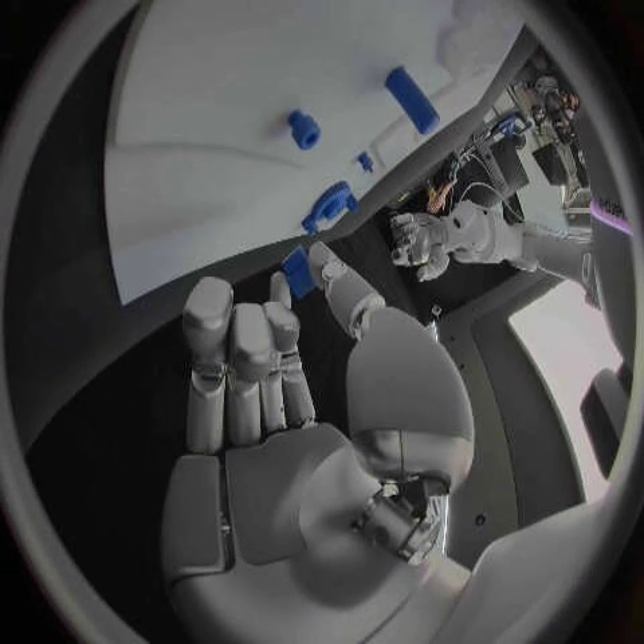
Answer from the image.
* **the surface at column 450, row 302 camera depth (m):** 2.602
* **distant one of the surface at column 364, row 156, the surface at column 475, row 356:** surface at column 475, row 356
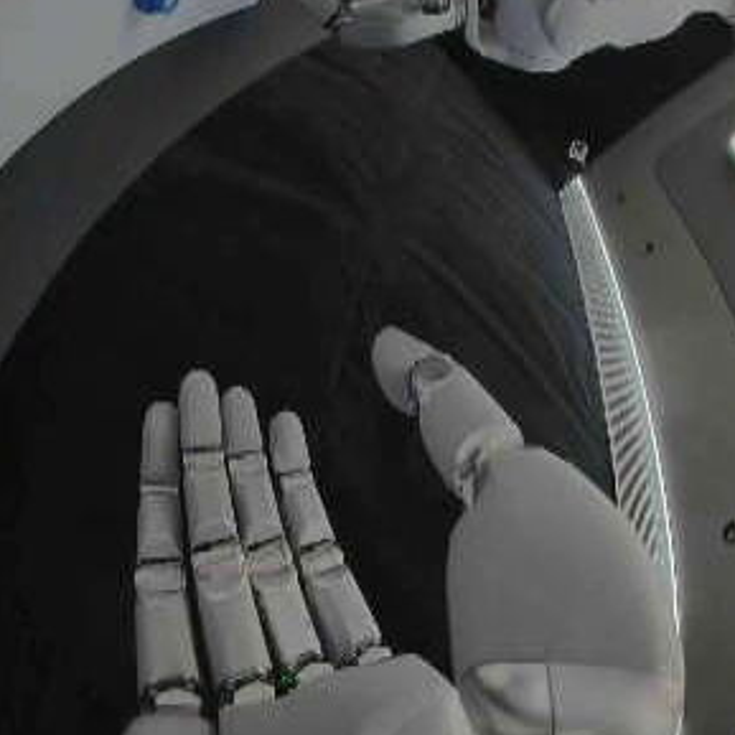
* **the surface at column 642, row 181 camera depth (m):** 1.928
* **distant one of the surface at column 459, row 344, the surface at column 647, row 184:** surface at column 647, row 184
